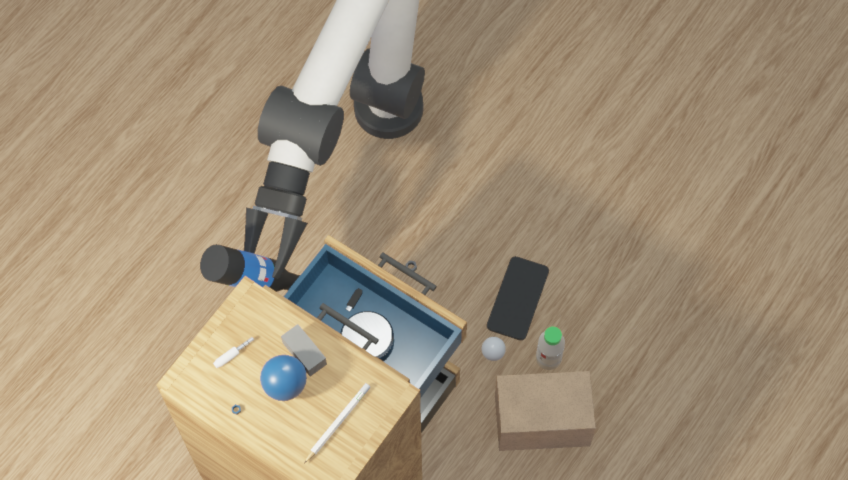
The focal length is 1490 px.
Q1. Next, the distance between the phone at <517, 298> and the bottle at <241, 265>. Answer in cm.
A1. 57 centimeters.

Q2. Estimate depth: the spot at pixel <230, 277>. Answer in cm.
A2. 237 centimeters.

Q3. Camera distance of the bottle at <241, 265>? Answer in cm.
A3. 237 centimeters.

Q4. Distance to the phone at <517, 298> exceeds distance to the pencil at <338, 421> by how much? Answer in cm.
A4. 57 centimeters.

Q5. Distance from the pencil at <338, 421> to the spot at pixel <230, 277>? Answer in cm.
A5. 36 centimeters.

